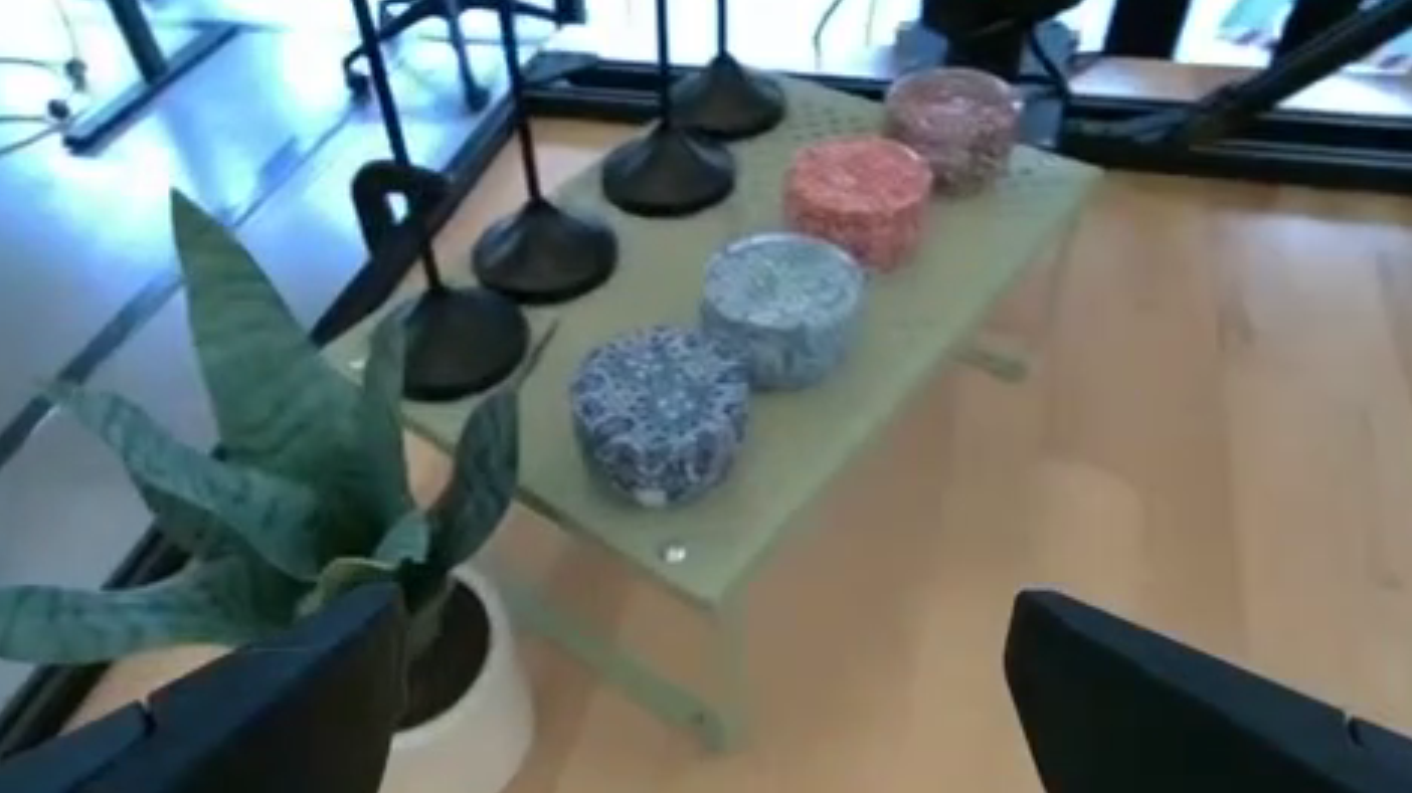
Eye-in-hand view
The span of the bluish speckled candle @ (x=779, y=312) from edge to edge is 2.3 inches.
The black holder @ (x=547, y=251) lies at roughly 17.4 inches from the camera.
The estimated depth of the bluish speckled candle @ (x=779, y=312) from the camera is 14.2 inches.
